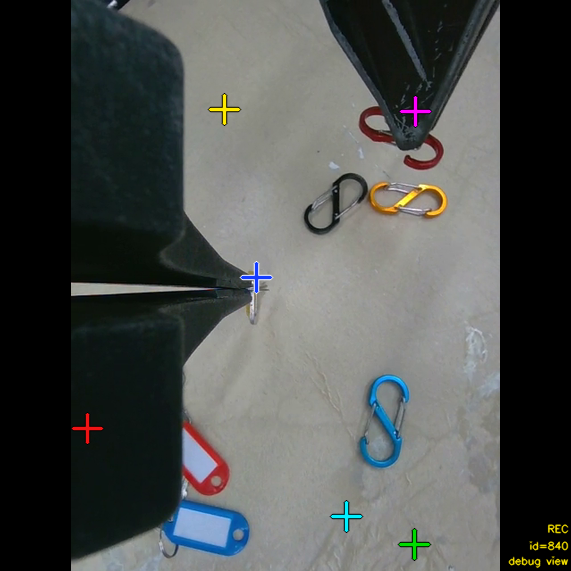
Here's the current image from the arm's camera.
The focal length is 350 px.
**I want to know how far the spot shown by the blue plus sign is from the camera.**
Roughly 231 mm.

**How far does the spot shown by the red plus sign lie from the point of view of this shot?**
29 mm or so.

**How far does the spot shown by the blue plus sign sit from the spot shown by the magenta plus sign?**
Estimated: 128 mm.

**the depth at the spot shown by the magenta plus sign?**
161 mm or so.

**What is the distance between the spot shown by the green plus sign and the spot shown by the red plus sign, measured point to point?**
Best guess: 224 mm.

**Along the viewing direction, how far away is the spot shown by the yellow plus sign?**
Somewhere near 263 mm.

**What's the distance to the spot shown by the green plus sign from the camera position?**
Maybe 190 mm.

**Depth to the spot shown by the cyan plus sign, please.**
Estimated at 195 mm.

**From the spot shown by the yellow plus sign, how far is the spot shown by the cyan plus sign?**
They're about 285 mm apart.

